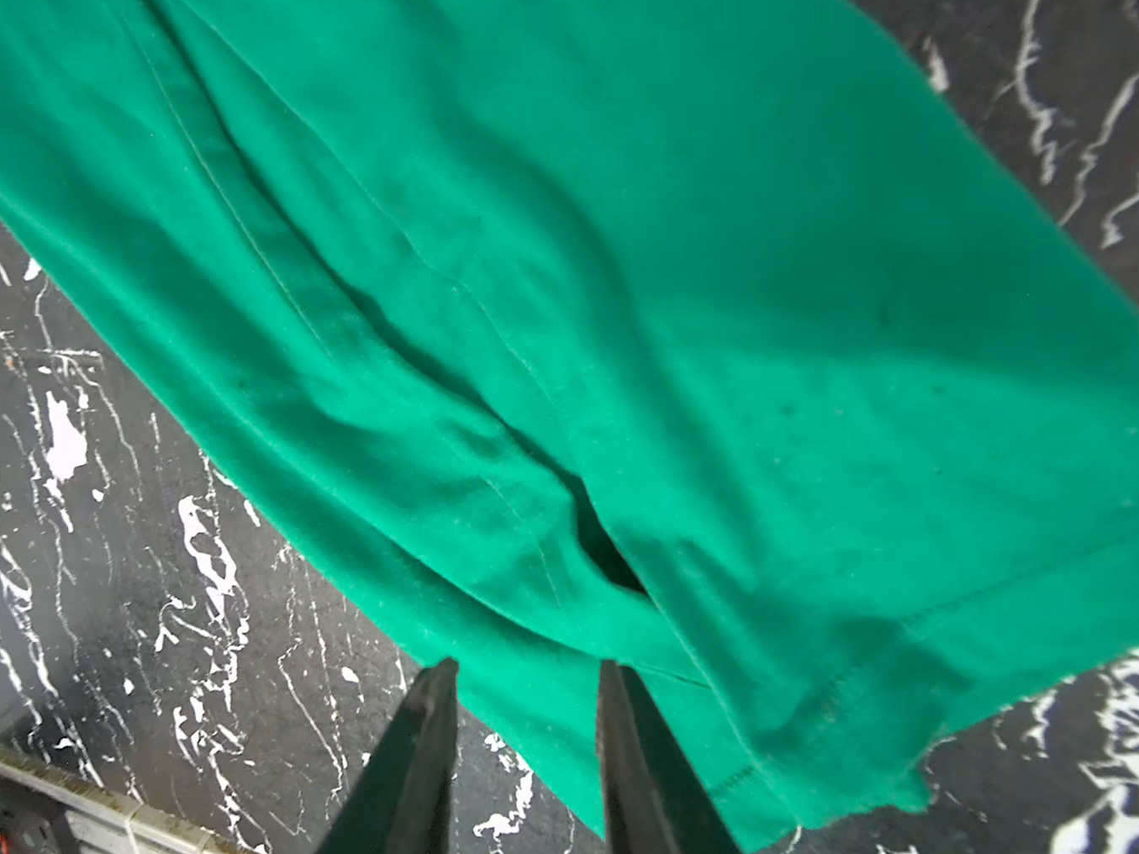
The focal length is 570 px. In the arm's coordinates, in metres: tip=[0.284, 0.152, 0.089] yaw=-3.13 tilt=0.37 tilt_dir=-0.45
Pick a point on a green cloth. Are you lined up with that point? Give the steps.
Green cloth: at (555, 252)
Where the gripper would land: (612, 499)
Offset right in the image ≈ -0.016 m
Offset up in the image ≈ 0.062 m
Image right, in the arm's axes = (cos(yaw), sin(yaw)) = (cos(-3.13), sin(-3.13)) = (-1.000, -0.012)
Image up, in the arm's axes = (-sin(yaw), cos(yaw)) = (0.012, -1.000)
Move = offset right × image right + offset up × image up = -0.016 × (-1.000, -0.012) + 0.062 × (0.012, -1.000) = (0.017, -0.062) m
Target = tip + move = (0.284, 0.152) + (0.017, -0.062) = (0.301, 0.090) m
Length of the move = √(0.017² + (-0.062)²) = 0.064 m
Lined up (within 0.02 m)? 0.064 ≥ 0.02, so no
